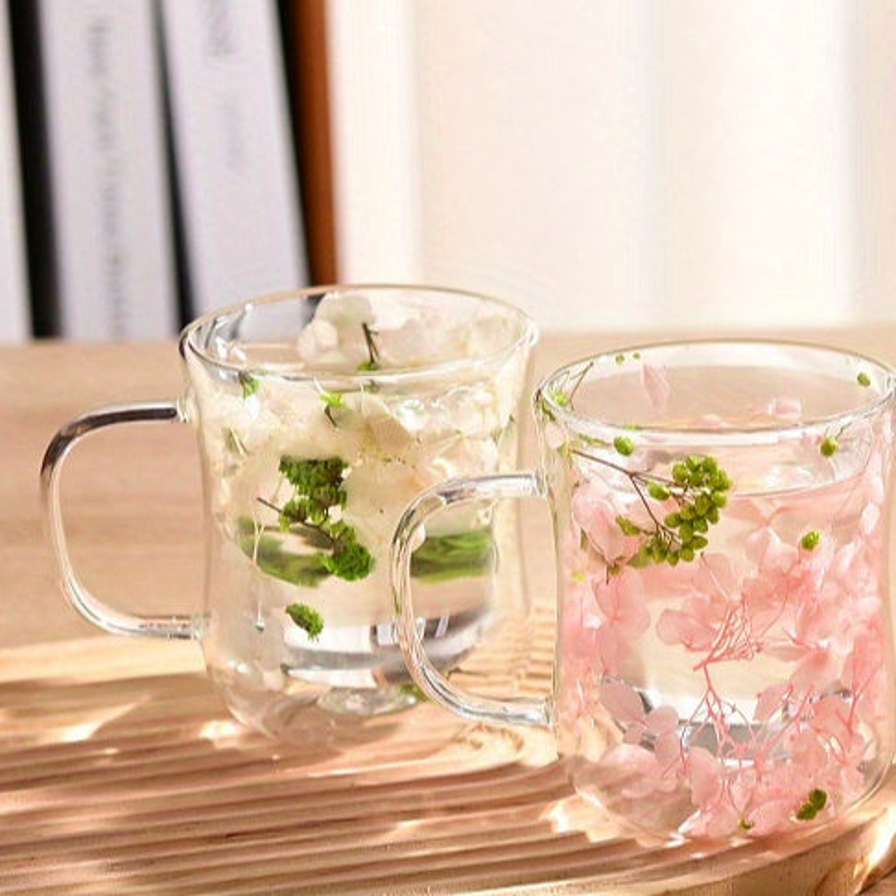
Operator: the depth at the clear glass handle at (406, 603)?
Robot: Around 745 mm
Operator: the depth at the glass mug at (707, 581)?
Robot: Around 719 mm
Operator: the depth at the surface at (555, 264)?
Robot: Around 1830 mm
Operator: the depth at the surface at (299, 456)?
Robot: Around 777 mm
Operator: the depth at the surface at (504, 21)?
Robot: Around 1786 mm
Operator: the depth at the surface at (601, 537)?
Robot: Around 727 mm
